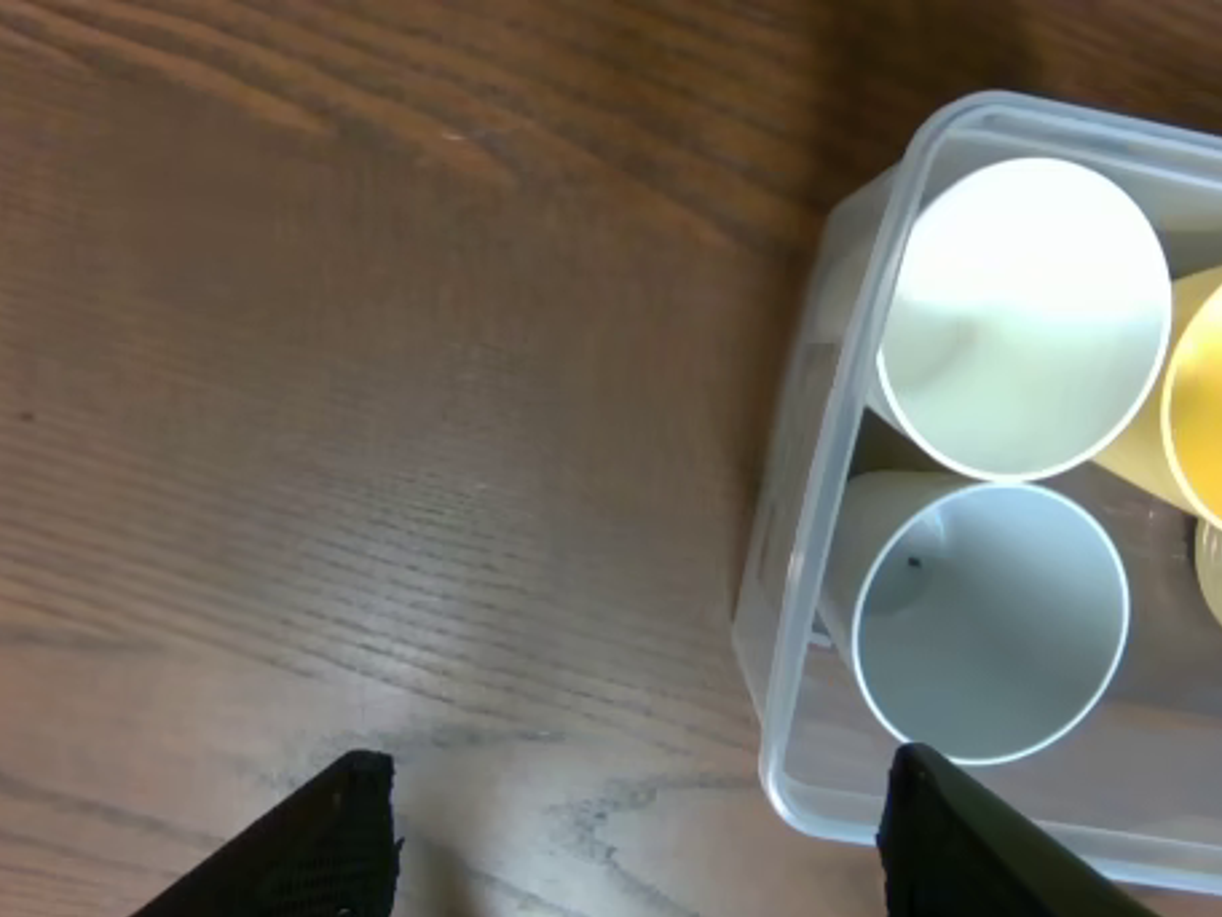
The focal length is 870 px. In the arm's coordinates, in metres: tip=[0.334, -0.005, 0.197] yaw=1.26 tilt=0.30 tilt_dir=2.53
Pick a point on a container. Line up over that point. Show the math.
Container: pixel (1212, 795)
Going straight down, the gripper lands at: (559, 480)
Offset right in the picture ≈ 0.262 m
Offset up in the picture ≈ -0.128 m
Picture right, in the arm's axes = (cos(yaw), sin(yaw)) = (cos(1.26), sin(1.26)) = (0.306, 0.952)
Picture up, in the arm's axes = (-sin(yaw), cos(yaw)) = (-0.952, 0.306)
Move = offset right × picture right + offset up × picture up = 0.262 × (0.306, 0.952) + (-0.128) × (-0.952, 0.306) = (0.202, 0.210) m
Goal = tip + move = (0.334, -0.005) + (0.202, 0.210) = (0.536, 0.205) m
Length of the move = √(0.202² + 0.210²) = 0.291 m
Already lined up (within 0.02 m)? 0.291 ≥ 0.02, so no
